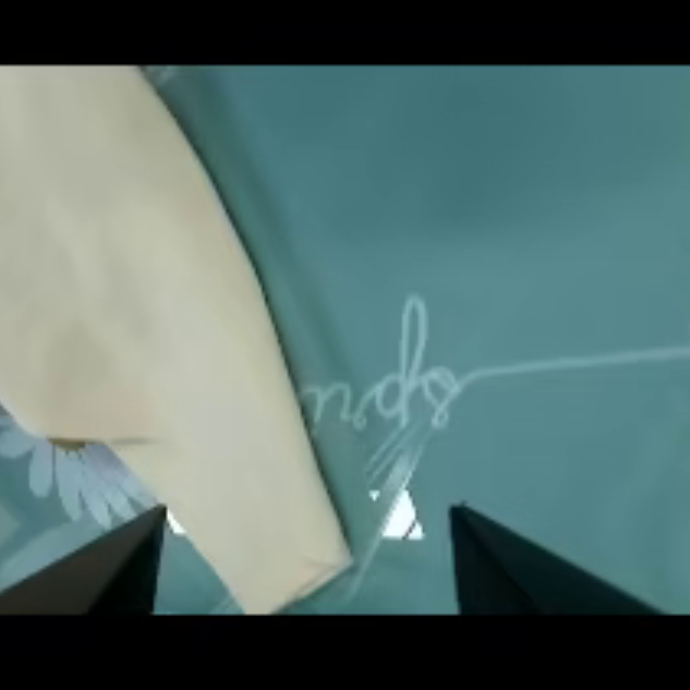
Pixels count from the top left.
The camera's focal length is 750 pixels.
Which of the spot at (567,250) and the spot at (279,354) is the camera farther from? The spot at (279,354).
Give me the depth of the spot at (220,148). 250 mm.
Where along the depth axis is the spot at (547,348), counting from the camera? 226 mm.
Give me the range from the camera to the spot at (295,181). 242 mm.
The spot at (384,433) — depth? 263 mm.
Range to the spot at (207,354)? 276 mm.
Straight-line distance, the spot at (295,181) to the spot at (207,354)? 74 mm.
